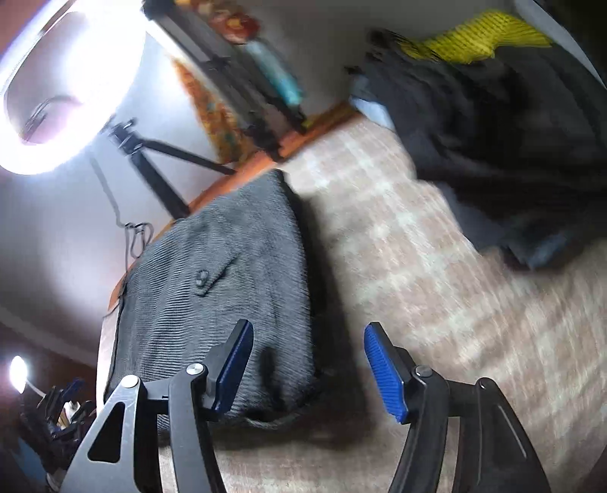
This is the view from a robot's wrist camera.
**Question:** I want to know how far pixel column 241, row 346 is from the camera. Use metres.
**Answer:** 0.097 meters

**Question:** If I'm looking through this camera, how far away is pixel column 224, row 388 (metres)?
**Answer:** 0.071 meters

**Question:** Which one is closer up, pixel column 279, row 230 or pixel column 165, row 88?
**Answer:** pixel column 279, row 230

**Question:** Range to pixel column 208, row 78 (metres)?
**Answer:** 0.201 meters

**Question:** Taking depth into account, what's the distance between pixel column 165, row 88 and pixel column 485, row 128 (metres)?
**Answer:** 0.372 meters

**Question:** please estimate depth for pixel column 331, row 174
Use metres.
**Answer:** 0.208 meters

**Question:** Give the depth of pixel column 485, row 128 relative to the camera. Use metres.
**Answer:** 0.071 meters

